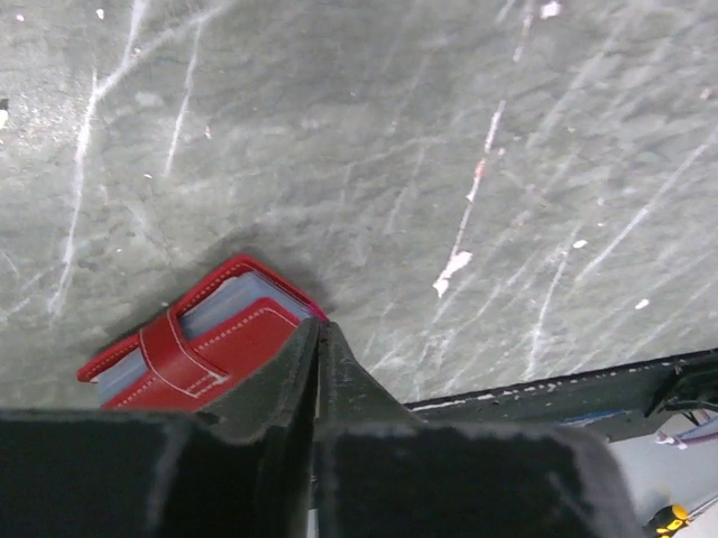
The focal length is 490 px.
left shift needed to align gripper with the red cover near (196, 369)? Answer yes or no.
yes
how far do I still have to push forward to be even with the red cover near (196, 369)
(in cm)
The fingertips would draw level with the red cover near (196, 369) after a forward move of 1.8 centimeters.
